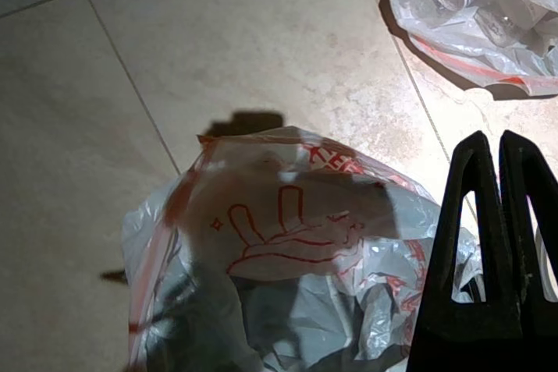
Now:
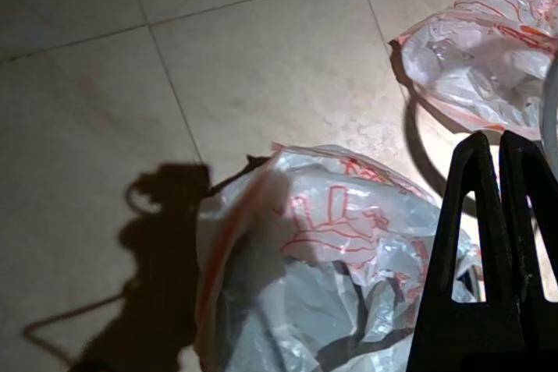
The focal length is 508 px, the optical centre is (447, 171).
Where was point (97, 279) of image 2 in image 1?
[63, 289]
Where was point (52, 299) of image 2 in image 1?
[16, 316]
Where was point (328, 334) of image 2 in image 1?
[316, 351]
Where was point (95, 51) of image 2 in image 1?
[24, 25]
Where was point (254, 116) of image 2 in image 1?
[220, 89]
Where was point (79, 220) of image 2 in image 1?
[33, 225]
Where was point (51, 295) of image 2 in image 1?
[14, 311]
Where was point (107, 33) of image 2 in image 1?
[34, 1]
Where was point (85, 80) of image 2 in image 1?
[17, 61]
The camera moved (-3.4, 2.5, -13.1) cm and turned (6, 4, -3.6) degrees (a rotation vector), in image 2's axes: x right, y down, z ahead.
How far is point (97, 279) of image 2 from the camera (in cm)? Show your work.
In image 1: (63, 289)
Lens distortion: small
With the camera's turn undone = (63, 289) rotated by (-6, -4, 3.6) degrees = (-18, 328)
Shift in x = -18 - 97 = -115 px
Pixels from centre = -18 - 447 = -465 px
Depth = (focal length * move right - pixels from centre * move ahead) / shift = (508 * (-3.4) - (-465) * (-13.1)) / (-115) = (-1727.2 - 6091.5) / (-115) = -7818.7 / (-115) = 68.0 cm
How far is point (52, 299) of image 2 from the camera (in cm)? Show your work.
In image 1: (16, 316)
Lens distortion: small
With the camera's turn undone = (16, 316) rotated by (-6, -4, 3.6) degrees = (-77, 356)
Shift in x = -77 - 52 = -129 px
Pixels from centre = -77 - 447 = -524 px
Depth = (focal length * move right - pixels from centre * move ahead) / shift = (508 * (-3.4) - (-524) * (-13.1)) / (-129) = (-1727.2 - 6864.4) / (-129) = -8591.6 / (-129) = 66.6 cm
